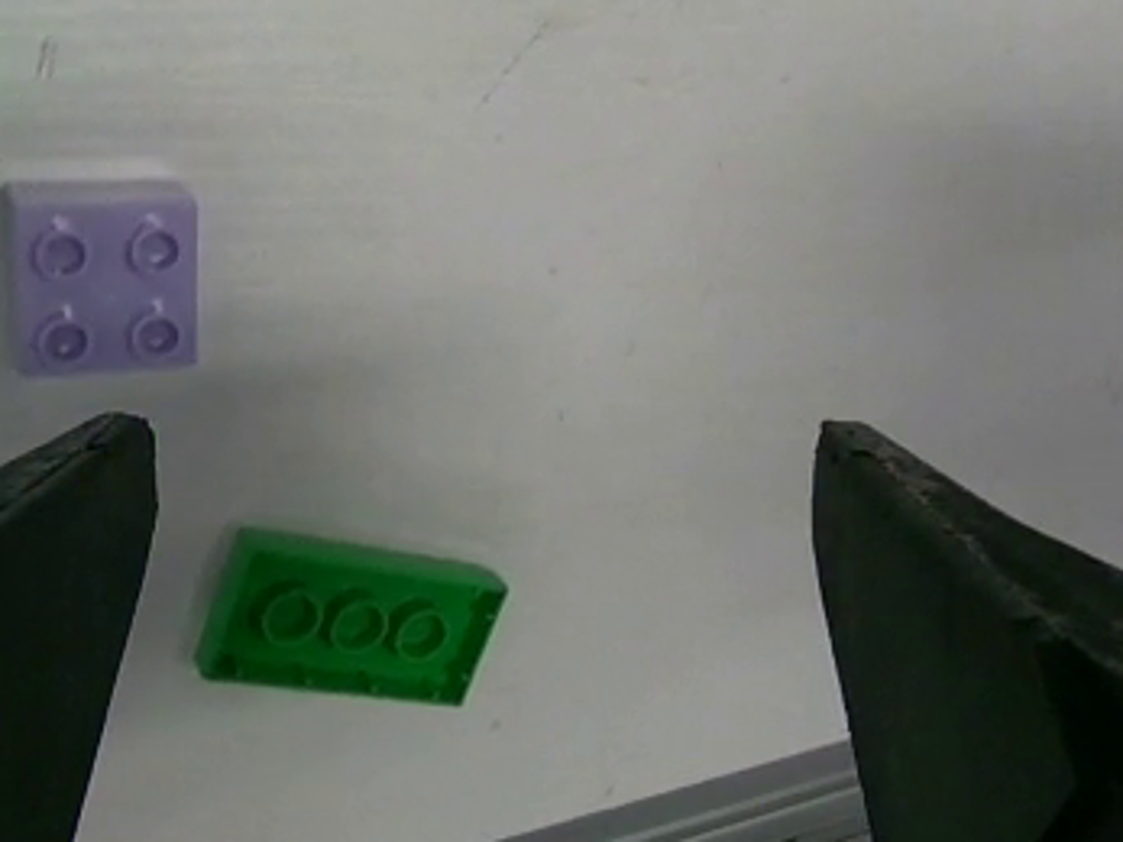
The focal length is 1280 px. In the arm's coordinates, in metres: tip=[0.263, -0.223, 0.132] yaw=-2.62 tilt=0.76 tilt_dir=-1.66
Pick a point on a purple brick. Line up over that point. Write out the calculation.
Purple brick: at (98, 250)
Where the gripper would land: (216, 238)
Offset right in the image ≈ -0.025 m
Offset up in the image ≈ 0.004 m
Image right, in the arm's axes = (cos(yaw), sin(yaw)) = (cos(-2.62), sin(-2.62)) = (-0.867, -0.498)
Image up, in the arm's axes = (-sin(yaw), cos(yaw)) = (0.498, -0.867)
Move = offset right × image right + offset up × image up = -0.025 × (-0.867, -0.498) + 0.004 × (0.498, -0.867) = (0.024, 0.009) m
New position = tip + move = (0.263, -0.223) + (0.024, 0.009) = (0.287, -0.214) m
Distance to move = √(0.024² + 0.009²) = 0.026 m
Lined up already (within 0.02 m)? 0.026 ≥ 0.02, so no
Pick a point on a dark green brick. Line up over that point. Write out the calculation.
Dark green brick: at (312, 613)
Where the gripper would land: (216, 238)
Offset right in the image ≈ 0.013 m
Offset up in the image ≈ -0.084 m
Image right, in the arm's axes = (cos(yaw), sin(yaw)) = (cos(-2.62), sin(-2.62)) = (-0.867, -0.498)
Image up, in the arm's axes = (-sin(yaw), cos(yaw)) = (0.498, -0.867)
Move = offset right × image right + offset up × image up = 0.013 × (-0.867, -0.498) + (-0.084) × (0.498, -0.867) = (-0.053, 0.066) m
New position = tip + move = (0.263, -0.223) + (-0.053, 0.066) = (0.210, -0.157) m
Distance to move = √((-0.053)² + 0.066²) = 0.085 m
Lined up already (within 0.02 m)? 0.085 ≥ 0.02, so no
